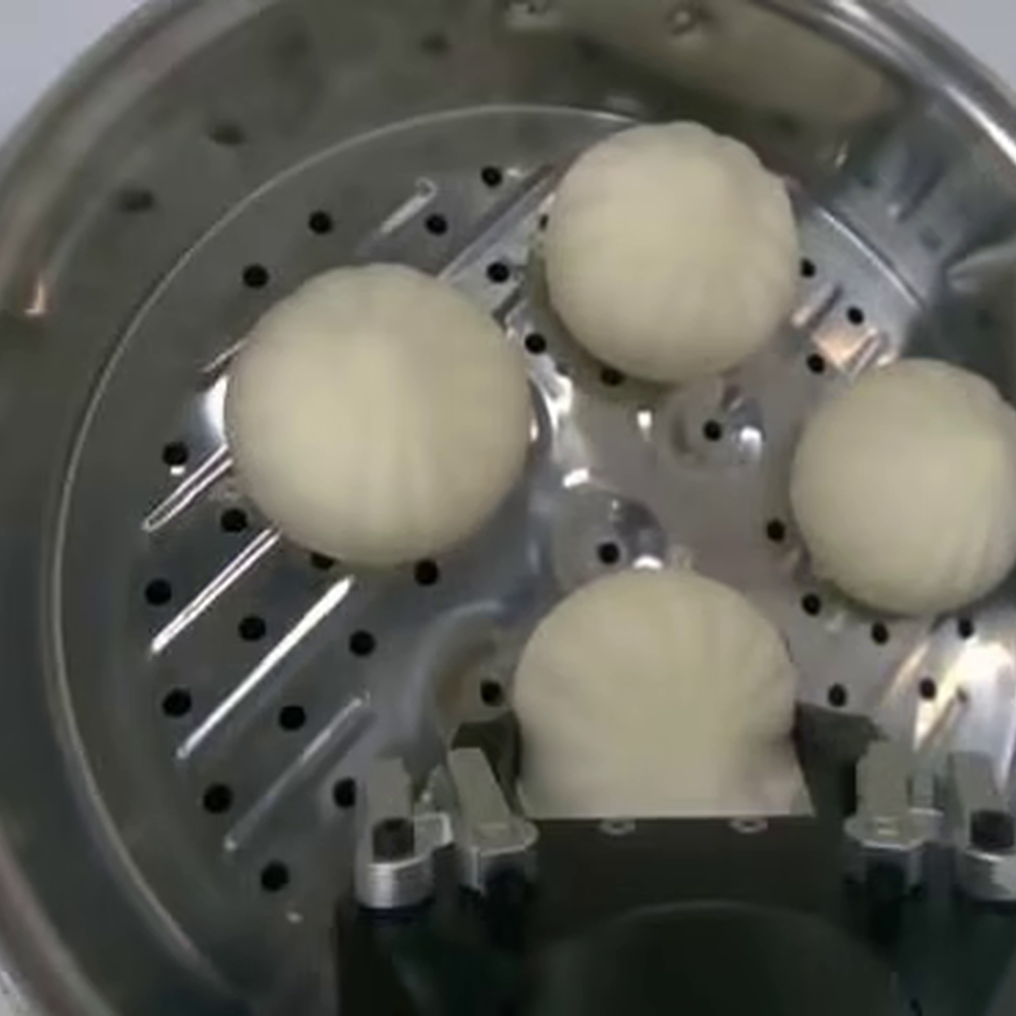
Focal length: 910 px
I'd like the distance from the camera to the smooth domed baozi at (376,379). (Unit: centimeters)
20.1
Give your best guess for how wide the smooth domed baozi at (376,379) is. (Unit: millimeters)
70
